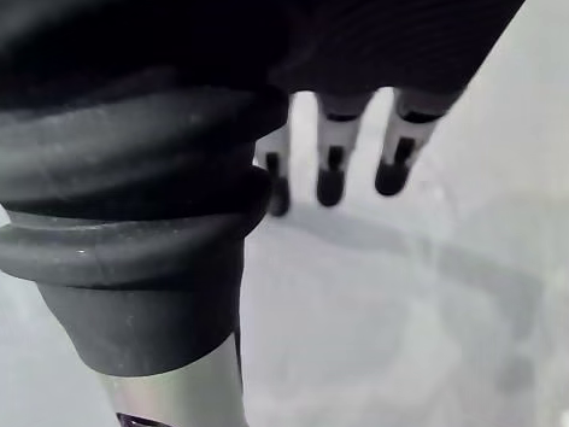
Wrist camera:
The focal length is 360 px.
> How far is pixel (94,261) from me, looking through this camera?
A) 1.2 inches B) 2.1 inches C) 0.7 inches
B) 2.1 inches
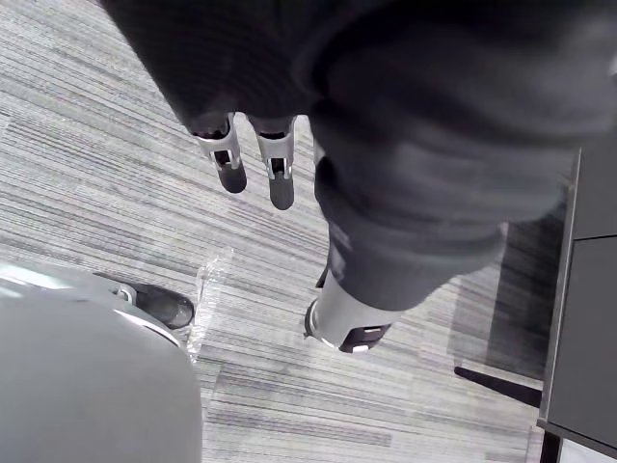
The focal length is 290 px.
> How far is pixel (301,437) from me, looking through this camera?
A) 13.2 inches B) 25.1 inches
B) 25.1 inches
